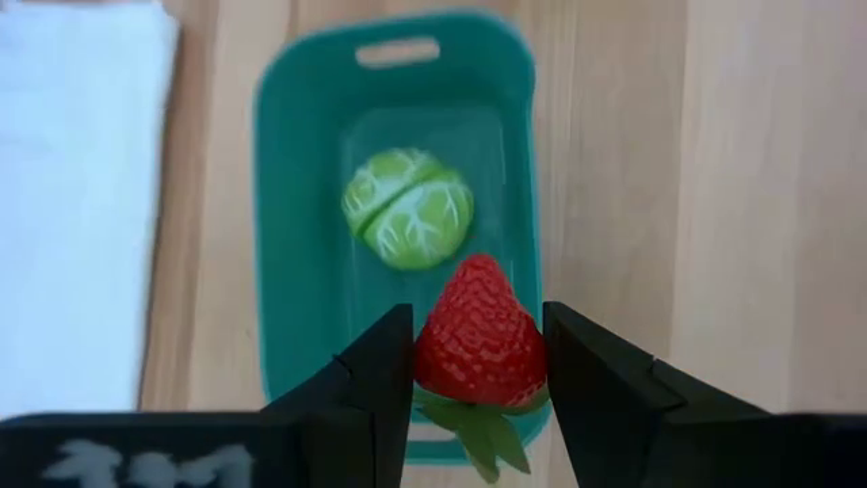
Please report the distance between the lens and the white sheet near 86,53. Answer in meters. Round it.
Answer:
0.24 meters
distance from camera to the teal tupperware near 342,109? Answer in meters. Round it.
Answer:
0.20 meters
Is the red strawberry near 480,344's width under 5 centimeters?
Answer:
yes
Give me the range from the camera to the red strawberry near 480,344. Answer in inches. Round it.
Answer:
4 inches
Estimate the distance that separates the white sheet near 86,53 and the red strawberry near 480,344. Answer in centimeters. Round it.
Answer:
28 centimeters
